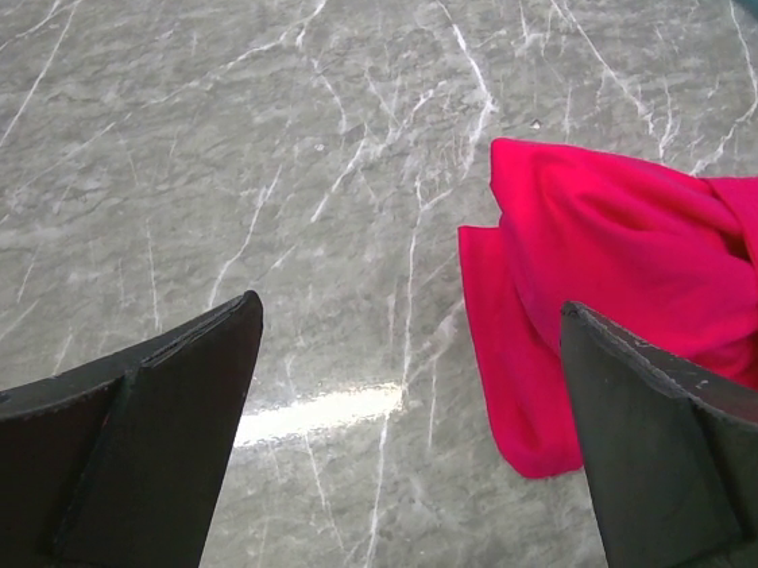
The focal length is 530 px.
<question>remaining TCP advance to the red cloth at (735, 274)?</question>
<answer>Approx. 9.9 centimeters.</answer>
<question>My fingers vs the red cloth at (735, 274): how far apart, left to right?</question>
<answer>I'd say 17.9 centimeters right.</answer>
